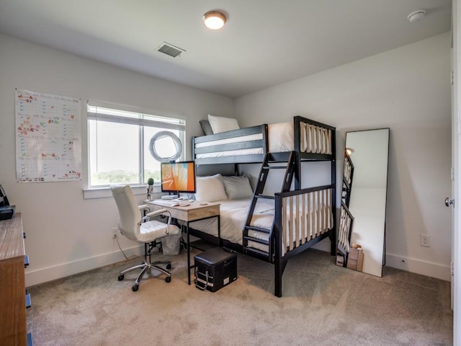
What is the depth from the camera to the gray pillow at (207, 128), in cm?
372.5
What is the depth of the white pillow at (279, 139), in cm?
240.2
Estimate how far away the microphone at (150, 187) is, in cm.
304.7
